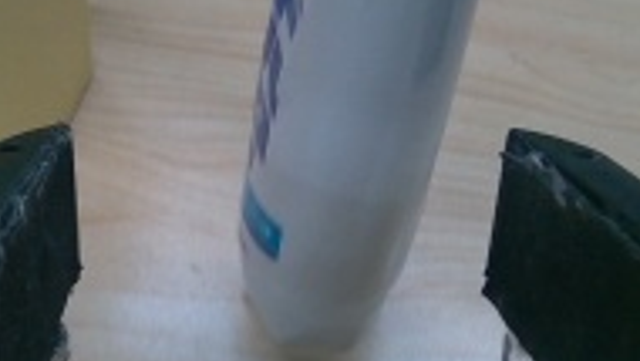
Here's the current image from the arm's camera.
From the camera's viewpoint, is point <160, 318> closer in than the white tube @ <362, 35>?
no

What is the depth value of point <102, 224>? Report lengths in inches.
It's roughly 7.8 inches from the lens.

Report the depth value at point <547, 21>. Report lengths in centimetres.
26.2 centimetres from the camera.

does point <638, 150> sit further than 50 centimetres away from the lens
no

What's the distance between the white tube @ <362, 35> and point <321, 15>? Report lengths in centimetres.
It comes to 0.7 centimetres.

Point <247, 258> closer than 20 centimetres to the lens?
yes

